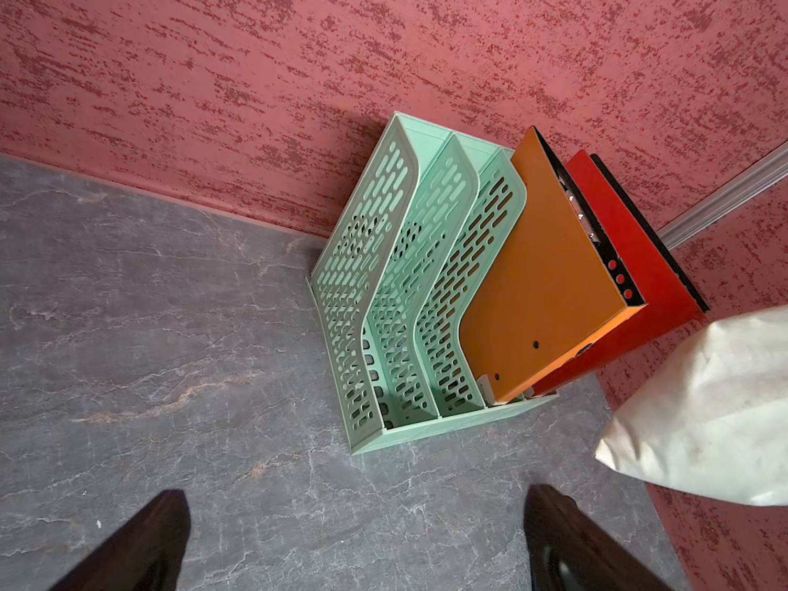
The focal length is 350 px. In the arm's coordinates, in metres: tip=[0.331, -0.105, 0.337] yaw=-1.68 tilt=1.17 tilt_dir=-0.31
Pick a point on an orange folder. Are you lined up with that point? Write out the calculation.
Orange folder: pixel (548, 285)
Spot straight below the gripper: (208, 566)
Error right in the picture ≈ 0.258 m
Error up in the picture ≈ 0.222 m
Picture right, in the arm's axes = (cos(yaw), sin(yaw)) = (cos(-1.68), sin(-1.68)) = (-0.109, -0.994)
Picture up, in the arm's axes = (-sin(yaw), cos(yaw)) = (0.994, -0.109)
Move = error right · picture right + error up · picture up = 0.258 · (-0.109, -0.994) + 0.222 · (0.994, -0.109) = (0.193, -0.281) m
New position = tip + move = (0.331, -0.105) + (0.193, -0.281) = (0.524, -0.386) m
Length of the move = √(0.193² + (-0.281)²) = 0.341 m
Lined up (within 0.02 m)? 0.341 ≥ 0.02, so no
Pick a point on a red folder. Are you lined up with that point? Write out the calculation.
Red folder: pixel (641, 255)
Spot straight below the gripper: (208, 566)
Error right in the picture ≈ 0.358 m
Error up in the picture ≈ 0.258 m
Picture right, in the arm's axes = (cos(yaw), sin(yaw)) = (cos(-1.68), sin(-1.68)) = (-0.109, -0.994)
Picture up, in the arm's axes = (-sin(yaw), cos(yaw)) = (0.994, -0.109)
Move = error right · picture right + error up · picture up = 0.358 · (-0.109, -0.994) + 0.258 · (0.994, -0.109) = (0.217, -0.384) m
New position = tip + move = (0.331, -0.105) + (0.217, -0.384) = (0.548, -0.489) m
Length of the move = √(0.217² + (-0.384)²) = 0.441 m
Lined up (within 0.02 m)? 0.441 ≥ 0.02, so no
